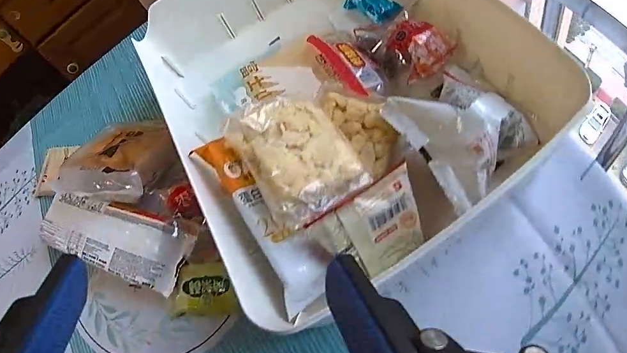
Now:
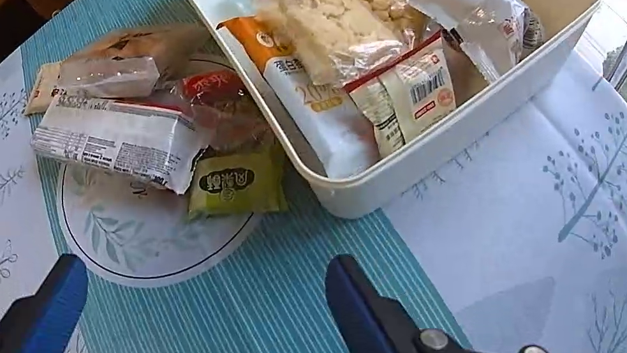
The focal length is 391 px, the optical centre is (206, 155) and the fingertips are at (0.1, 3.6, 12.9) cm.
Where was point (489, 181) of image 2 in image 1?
[455, 289]
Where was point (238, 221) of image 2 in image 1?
[217, 321]
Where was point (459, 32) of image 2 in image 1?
[428, 151]
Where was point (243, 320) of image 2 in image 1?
out of view
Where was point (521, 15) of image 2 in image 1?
[496, 129]
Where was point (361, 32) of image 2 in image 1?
[323, 164]
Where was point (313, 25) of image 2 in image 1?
[273, 163]
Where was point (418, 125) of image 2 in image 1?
[378, 250]
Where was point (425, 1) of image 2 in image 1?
[398, 113]
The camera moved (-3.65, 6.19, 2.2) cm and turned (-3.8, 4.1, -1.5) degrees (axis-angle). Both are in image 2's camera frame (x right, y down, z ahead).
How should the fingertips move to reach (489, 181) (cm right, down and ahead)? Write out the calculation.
In image 1: (455, 289)
Lens distortion: too large to triangulate
Estimated depth ≈ 20.4 cm
Right of the camera ≈ 18.3 cm
Down from the camera ≈ 1.7 cm
From the fingertips = (right, down, depth) − fingertips = (18.3, 1.7, 20.4) − (0.1, 3.6, 12.9) = (18.2, -1.9, 7.5) cm
Between the fingers? no
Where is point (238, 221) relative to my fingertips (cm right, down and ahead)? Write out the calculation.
In image 1: (217, 321)
Lens distortion: too large to triangulate
Estimated depth ≈ 26.4 cm
Right of the camera = (x − centre x) × depth ÷ focal length = (238 − 206) × 26.4 ÷ 391 = 2.2 cm
Down from the camera = (y − centre y) × depth ÷ focal length = (221 − 155) × 26.4 ÷ 391 = 4.5 cm
From the fingertips = (right, down, depth) − fingertips = (2.2, 4.5, 26.4) − (0.1, 3.6, 12.9) = (2.1, 0.9, 13.5) cm
Between the fingers? no
